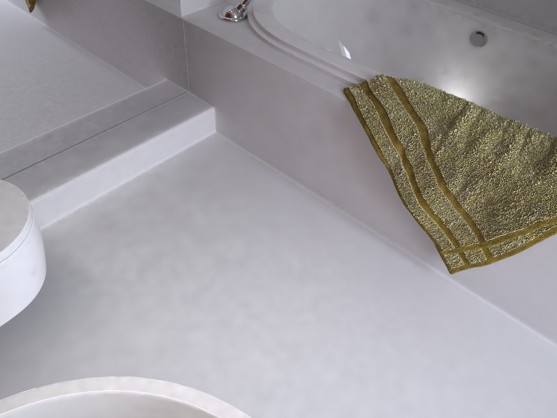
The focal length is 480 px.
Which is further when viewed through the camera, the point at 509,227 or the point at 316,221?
the point at 316,221

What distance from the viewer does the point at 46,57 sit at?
1545 millimetres

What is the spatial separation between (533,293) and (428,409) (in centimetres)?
47

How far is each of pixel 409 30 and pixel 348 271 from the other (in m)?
1.22

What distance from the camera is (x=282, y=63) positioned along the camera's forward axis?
5.48ft

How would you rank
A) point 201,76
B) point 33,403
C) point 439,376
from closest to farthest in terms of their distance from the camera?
point 33,403, point 439,376, point 201,76

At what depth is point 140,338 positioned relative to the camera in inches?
55.0

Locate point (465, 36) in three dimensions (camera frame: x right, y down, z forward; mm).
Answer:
(786, -724, 2029)

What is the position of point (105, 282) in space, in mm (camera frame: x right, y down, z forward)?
(-550, 232, 1531)

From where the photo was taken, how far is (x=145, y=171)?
6.28ft

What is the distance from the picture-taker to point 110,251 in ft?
5.31

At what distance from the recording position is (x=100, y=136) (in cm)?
185

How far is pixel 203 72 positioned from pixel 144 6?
1.12ft

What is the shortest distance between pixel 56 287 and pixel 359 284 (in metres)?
0.96

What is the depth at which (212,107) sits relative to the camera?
2.04 metres

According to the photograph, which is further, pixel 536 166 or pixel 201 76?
pixel 201 76

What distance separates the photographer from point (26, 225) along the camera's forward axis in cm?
111

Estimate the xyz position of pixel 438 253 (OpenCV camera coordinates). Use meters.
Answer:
(0.53, 0.15, 1.59)

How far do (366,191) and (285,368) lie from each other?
0.66 meters

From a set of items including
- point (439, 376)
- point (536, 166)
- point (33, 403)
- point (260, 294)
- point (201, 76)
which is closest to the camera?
point (33, 403)

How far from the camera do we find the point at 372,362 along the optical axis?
1.38 metres

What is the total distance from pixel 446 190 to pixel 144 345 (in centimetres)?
98

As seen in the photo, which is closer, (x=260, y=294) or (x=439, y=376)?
(x=439, y=376)
